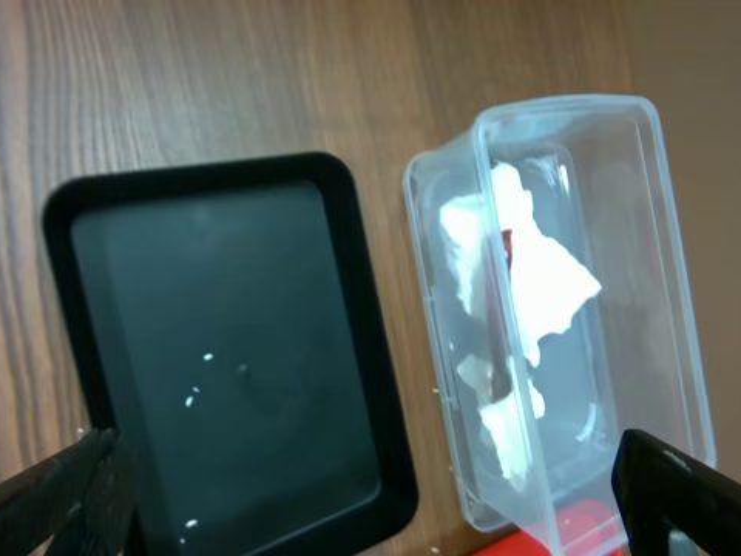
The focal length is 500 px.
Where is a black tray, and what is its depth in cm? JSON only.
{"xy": [212, 267], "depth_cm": 34.0}
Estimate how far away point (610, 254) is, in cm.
46.1
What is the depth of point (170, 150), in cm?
33.3
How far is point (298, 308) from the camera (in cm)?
36.5
